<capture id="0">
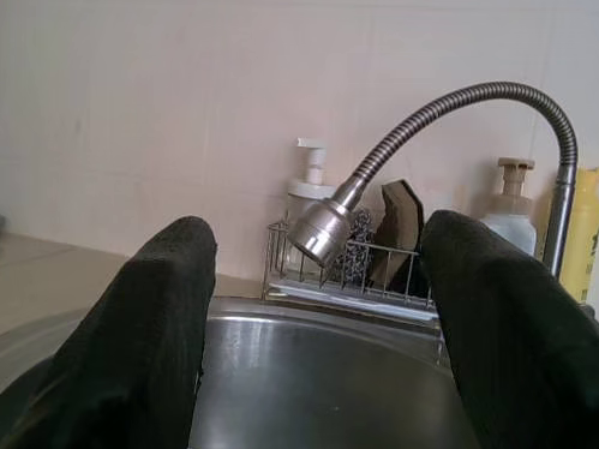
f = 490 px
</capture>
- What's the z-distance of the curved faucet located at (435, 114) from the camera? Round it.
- About 37 centimeters.
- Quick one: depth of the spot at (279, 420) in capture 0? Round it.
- About 51 centimeters.
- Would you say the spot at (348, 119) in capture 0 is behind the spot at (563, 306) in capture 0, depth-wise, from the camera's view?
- Yep.
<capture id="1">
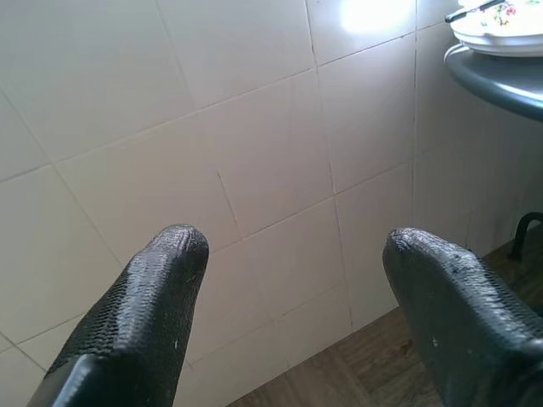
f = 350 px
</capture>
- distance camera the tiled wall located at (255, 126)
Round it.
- About 54 centimeters.
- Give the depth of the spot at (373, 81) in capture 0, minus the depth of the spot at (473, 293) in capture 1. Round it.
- 50 centimeters.
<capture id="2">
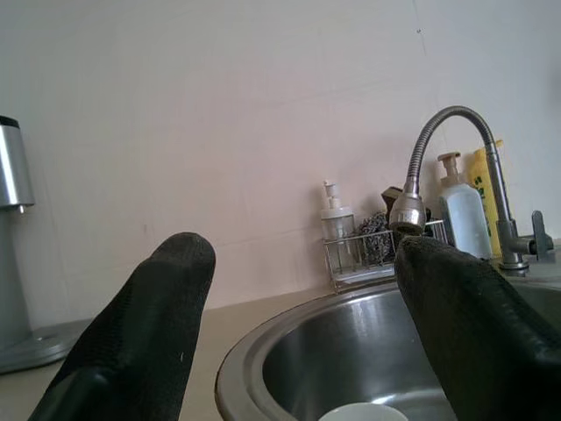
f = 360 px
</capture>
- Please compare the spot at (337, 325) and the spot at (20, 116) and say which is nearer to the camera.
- The spot at (337, 325).
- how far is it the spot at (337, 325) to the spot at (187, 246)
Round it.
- About 47 centimeters.
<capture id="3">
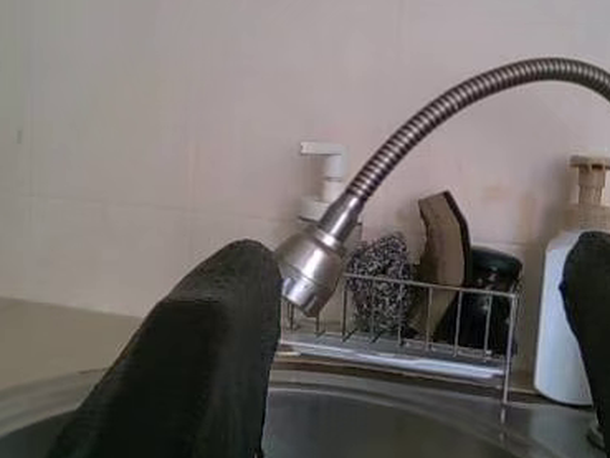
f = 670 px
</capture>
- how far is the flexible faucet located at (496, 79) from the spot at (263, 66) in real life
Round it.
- About 29 centimeters.
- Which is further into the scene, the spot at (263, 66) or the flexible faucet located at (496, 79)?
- The spot at (263, 66).
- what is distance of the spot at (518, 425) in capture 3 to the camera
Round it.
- About 47 centimeters.
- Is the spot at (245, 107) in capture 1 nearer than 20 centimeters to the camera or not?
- Nope.
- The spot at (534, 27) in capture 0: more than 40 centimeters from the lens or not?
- Yep.
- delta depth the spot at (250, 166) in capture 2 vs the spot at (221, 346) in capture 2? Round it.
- About 20 centimeters.
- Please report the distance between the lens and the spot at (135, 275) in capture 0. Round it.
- About 7 centimeters.
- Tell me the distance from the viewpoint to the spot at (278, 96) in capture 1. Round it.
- About 53 centimeters.
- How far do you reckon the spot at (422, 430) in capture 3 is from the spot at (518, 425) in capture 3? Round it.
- About 7 centimeters.
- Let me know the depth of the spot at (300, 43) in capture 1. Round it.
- About 51 centimeters.
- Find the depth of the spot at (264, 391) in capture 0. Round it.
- About 51 centimeters.
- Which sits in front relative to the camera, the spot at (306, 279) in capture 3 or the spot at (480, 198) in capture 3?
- The spot at (306, 279) in capture 3.
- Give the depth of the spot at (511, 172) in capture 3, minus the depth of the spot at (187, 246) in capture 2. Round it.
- 46 centimeters.
